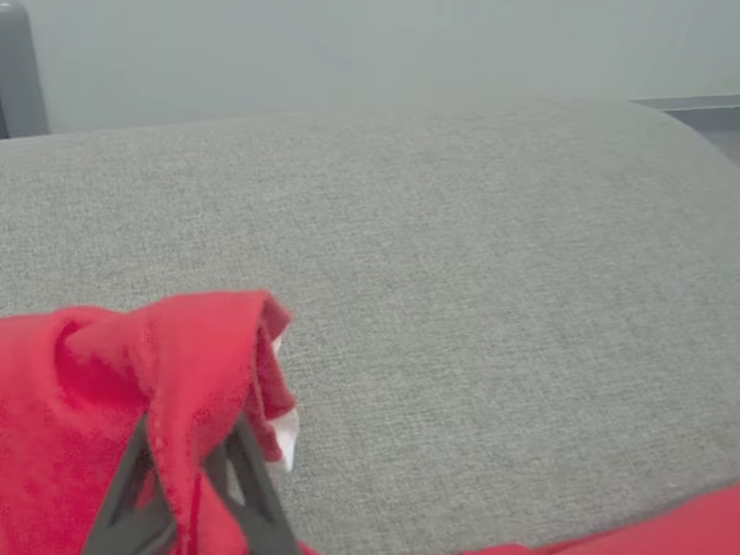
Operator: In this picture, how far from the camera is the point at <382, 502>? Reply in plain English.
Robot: I'd say 8.0 in.
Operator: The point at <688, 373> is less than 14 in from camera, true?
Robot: Yep
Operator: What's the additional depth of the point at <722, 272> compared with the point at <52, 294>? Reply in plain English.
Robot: Approximately 4.2 in.
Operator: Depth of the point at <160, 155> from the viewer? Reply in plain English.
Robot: Looks like 10.8 in.
